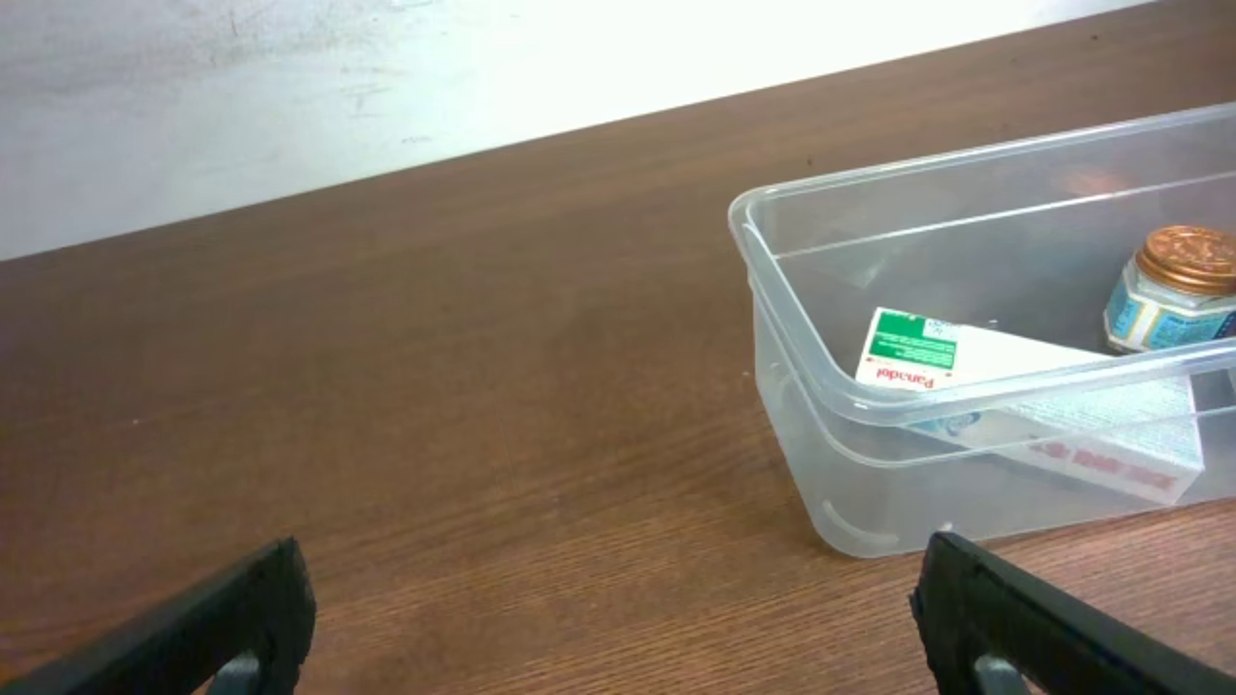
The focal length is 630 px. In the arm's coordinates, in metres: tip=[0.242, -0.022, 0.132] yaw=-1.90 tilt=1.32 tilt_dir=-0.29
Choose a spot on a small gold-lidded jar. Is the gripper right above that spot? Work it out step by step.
Small gold-lidded jar: pixel (1173, 296)
Going straight down, the gripper lands: below the image
Error right in the image ≈ 0.225 m
Error up in the image ≈ 0.168 m
Image right, in the arm's axes = (cos(yaw), sin(yaw)) = (cos(-1.90), sin(-1.90)) = (-0.323, -0.946)
Image up, in the arm's axes = (-sin(yaw), cos(yaw)) = (0.946, -0.323)
Move = error right · image right + error up · image up = 0.225 · (-0.323, -0.946) + 0.168 · (0.946, -0.323) = (0.086, -0.267) m
New position = tip + move = (0.242, -0.022) + (0.086, -0.267) = (0.328, -0.289) m
Distance to move = √(0.086² + (-0.267)²) = 0.281 m
Lined up (within 0.02 m)? 0.281 ≥ 0.02, so no
